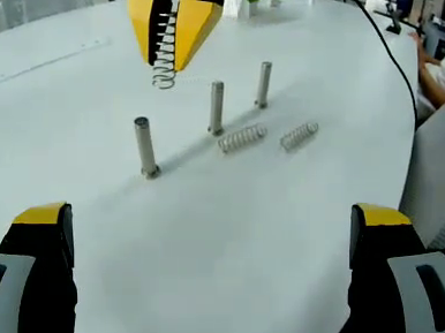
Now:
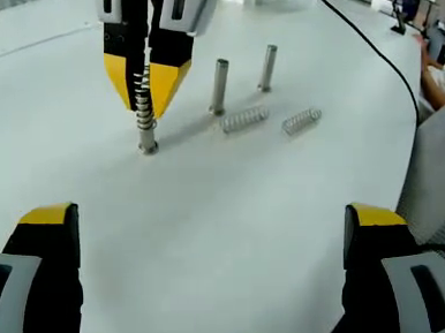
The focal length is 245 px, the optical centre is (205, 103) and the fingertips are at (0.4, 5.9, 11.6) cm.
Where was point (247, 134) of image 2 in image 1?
[246, 153]
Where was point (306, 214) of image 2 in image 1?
[306, 229]
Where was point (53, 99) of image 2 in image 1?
[56, 125]
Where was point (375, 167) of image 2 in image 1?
[374, 175]
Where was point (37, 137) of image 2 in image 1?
[41, 164]
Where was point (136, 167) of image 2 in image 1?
[138, 191]
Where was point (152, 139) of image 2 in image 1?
[153, 163]
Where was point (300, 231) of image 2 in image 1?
[301, 245]
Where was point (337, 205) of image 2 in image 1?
[337, 217]
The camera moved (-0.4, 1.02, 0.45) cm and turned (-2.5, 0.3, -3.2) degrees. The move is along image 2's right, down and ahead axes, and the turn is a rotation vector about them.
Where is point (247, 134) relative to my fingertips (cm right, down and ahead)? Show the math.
In image 1: (246, 153)
Lens distortion: small
With the camera's turn undone = (246, 153) rotated by (2.5, -0.3, 3.2) degrees = (242, 144)
Parallax in y = 144 - 134 = 10 px
Pixels from centre = 144 - 103 = 41 px
Depth = (focal length · move down - pixels from centre · move ahead) / parallax = (245 · 1.02 - 41 · 0.45) / 10 = (249.9 - 18.45) / 10 = 231.45 / 10 = 23.1 cm
Right of the camera = (x - centre x) · depth / focal length = (247 - 205) · 23.1 / 245 = 4.0 cm
Down from the camera = (y - centre y) · depth / focal length = (134 - 103) · 23.1 / 245 = 2.9 cm
From the fingertips = (right, down, depth) - fingertips = (4.0, 2.9, 23.1) - (0.4, 5.9, 11.6) = (3.6, -3.0, 11.5) cm
Between the fingers? no
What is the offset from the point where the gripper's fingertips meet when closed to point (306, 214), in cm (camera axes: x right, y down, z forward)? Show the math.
In image 1: (306, 229)
Lens distortion: too large to triangulate
Depth ≈ 15.7 cm
Right of the camera ≈ 7.4 cm
Down from the camera ≈ 8.3 cm
From the fingertips = (right, down, depth) - fingertips = (7.4, 8.3, 15.7) - (0.4, 5.9, 11.6) = (7.0, 2.4, 4.1) cm
Between the fingers? no
